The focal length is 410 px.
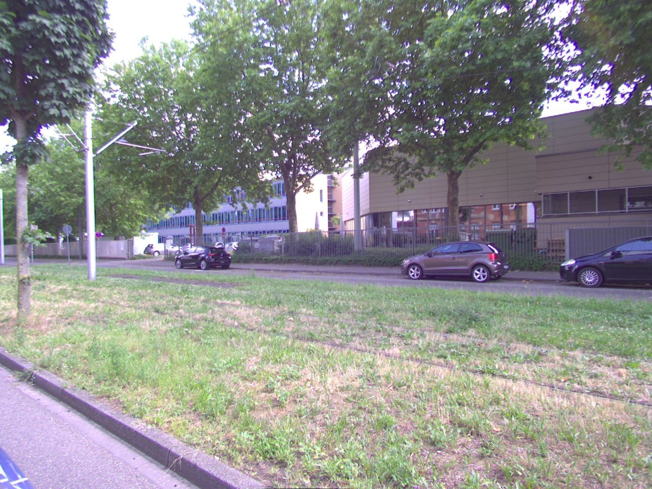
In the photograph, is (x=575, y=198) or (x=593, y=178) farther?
(x=575, y=198)

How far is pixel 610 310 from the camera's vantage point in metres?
7.90

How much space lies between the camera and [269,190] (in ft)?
101

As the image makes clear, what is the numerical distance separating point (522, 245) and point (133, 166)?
27.2m

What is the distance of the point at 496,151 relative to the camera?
83.5 ft

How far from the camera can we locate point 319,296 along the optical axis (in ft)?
34.3

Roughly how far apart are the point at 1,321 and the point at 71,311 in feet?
5.36

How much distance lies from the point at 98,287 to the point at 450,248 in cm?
1306

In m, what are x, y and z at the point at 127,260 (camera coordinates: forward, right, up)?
(39.56, -19.78, -1.53)

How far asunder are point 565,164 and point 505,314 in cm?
1489

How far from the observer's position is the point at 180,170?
30.9 m

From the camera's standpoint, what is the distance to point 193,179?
29912mm

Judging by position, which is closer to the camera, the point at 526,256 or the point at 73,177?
the point at 526,256

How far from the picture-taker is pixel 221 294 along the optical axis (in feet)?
36.7

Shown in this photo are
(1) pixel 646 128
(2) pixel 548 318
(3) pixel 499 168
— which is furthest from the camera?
(3) pixel 499 168

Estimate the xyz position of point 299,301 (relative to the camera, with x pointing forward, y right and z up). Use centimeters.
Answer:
(939, -63, -128)

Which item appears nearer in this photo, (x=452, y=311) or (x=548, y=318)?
(x=548, y=318)

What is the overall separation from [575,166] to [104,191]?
141 feet

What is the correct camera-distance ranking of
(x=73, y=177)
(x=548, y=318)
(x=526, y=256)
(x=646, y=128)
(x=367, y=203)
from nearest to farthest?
1. (x=548, y=318)
2. (x=646, y=128)
3. (x=526, y=256)
4. (x=367, y=203)
5. (x=73, y=177)

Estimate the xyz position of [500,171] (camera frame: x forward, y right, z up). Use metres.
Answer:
(25.34, 10.61, 4.36)

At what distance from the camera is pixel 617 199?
71.7 feet

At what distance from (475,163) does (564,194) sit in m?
5.32

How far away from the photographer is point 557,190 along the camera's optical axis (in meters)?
19.6
